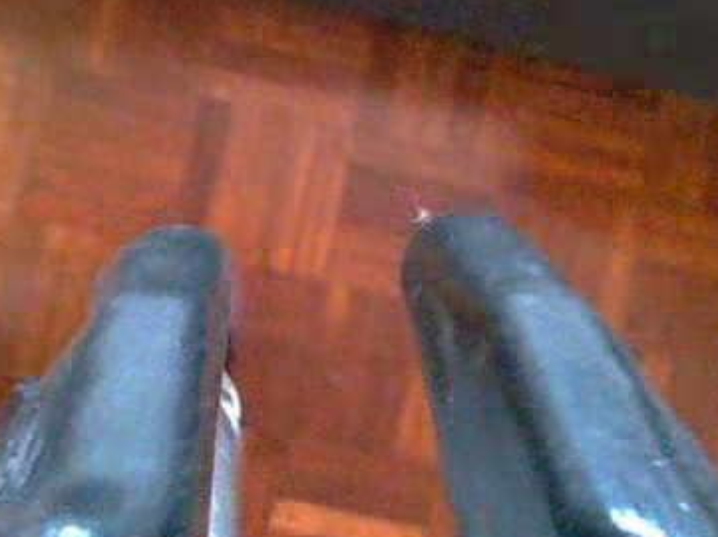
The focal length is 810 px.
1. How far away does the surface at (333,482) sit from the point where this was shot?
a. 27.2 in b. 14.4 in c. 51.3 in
a. 27.2 in
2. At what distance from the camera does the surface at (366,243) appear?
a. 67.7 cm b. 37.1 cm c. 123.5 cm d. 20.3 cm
a. 67.7 cm
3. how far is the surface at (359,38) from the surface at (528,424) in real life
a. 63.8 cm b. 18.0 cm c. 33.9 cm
a. 63.8 cm
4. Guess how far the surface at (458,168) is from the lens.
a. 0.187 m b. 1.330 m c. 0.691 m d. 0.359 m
c. 0.691 m
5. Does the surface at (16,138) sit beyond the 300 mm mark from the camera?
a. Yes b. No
a. Yes
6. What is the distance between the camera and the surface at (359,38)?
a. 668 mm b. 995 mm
a. 668 mm
